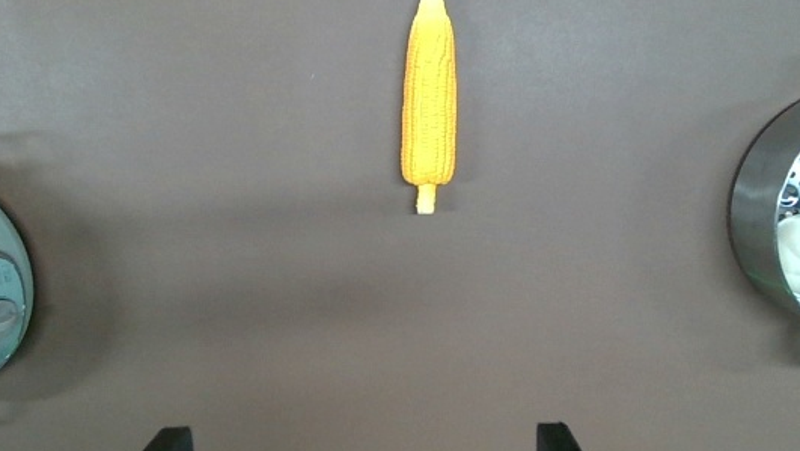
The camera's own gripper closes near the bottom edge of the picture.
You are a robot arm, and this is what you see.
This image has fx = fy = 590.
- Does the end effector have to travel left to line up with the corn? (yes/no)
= no
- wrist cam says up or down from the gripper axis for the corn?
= up
